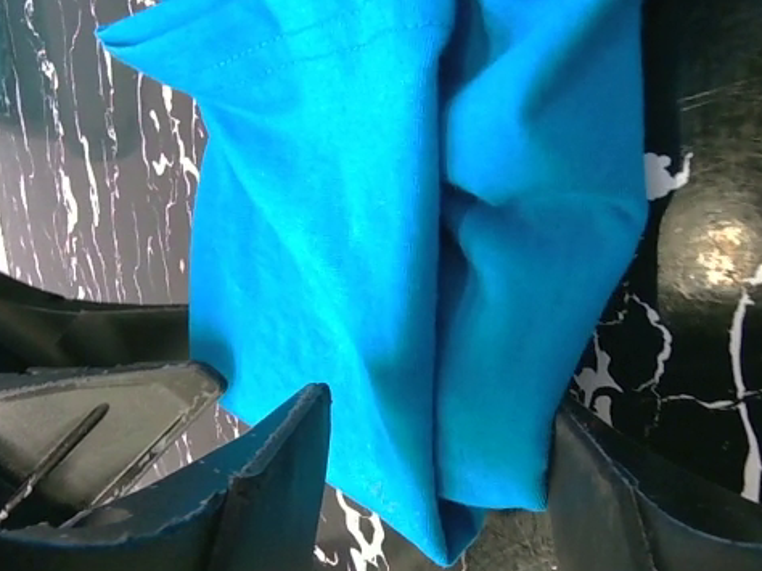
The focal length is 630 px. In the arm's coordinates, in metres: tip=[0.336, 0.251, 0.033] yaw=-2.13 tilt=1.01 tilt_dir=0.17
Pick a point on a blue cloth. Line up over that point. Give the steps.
Blue cloth: at (420, 211)
Going straight down, the gripper lands at: (431, 400)
Gap right in the picture ≈ 0.012 m
Gap up in the picture ≈ 0.044 m
Picture right, in the arm's axes = (cos(yaw), sin(yaw)) = (cos(-2.13), sin(-2.13)) = (-0.531, -0.848)
Picture up, in the arm's axes = (-sin(yaw), cos(yaw)) = (0.848, -0.531)
Move = gap right × picture right + gap up × picture up = 0.012 × (-0.531, -0.848) + 0.044 × (0.848, -0.531) = (0.031, -0.034) m
Goal = tip + move = (0.336, 0.251) + (0.031, -0.034) = (0.367, 0.217) m
Distance to move = √(0.031² + (-0.034)²) = 0.046 m
Already lined up (within 0.02 m)? 0.046 ≥ 0.02, so no
